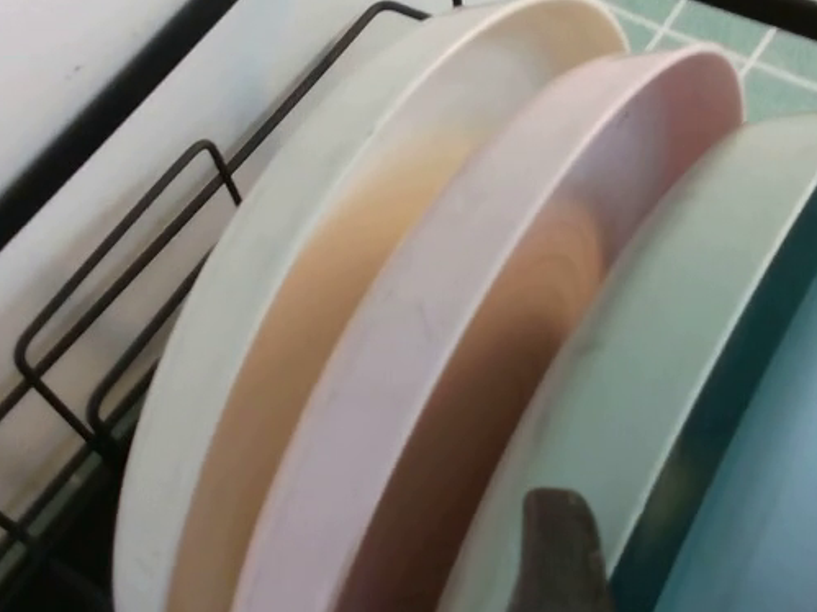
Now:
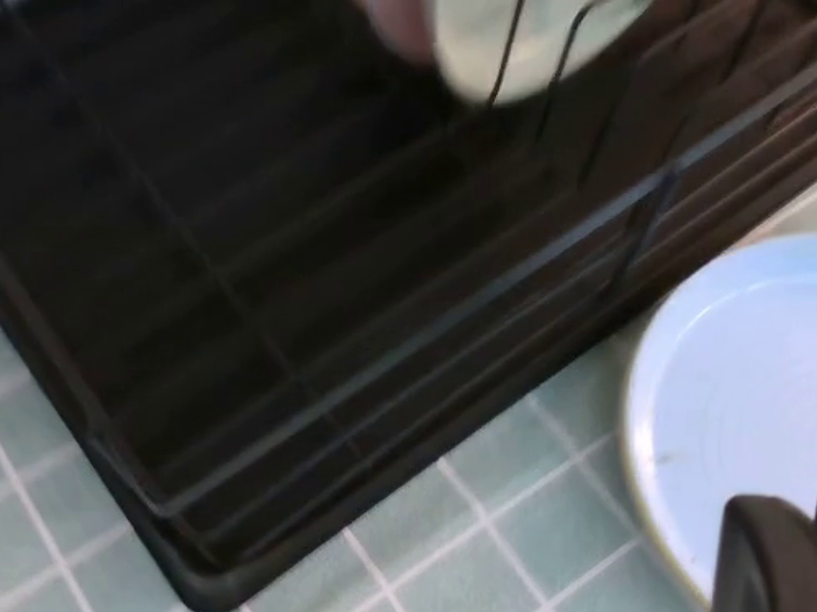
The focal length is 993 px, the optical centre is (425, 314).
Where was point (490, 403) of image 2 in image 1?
out of view
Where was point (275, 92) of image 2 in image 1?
out of view
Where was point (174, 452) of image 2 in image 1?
out of view
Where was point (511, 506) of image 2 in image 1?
out of view
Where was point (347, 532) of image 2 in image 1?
out of view
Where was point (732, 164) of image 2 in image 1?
out of view
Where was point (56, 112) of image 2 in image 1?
out of view
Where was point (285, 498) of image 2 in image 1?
out of view
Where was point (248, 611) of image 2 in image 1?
out of view
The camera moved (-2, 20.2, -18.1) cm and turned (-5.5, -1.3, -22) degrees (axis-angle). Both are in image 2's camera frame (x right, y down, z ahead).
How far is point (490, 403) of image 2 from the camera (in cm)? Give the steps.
Match in image 1: out of view, so can't triangulate
Depth ≈ 42.3 cm
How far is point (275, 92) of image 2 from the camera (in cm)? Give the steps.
Match in image 1: out of view, so can't triangulate
Depth ≈ 50.3 cm
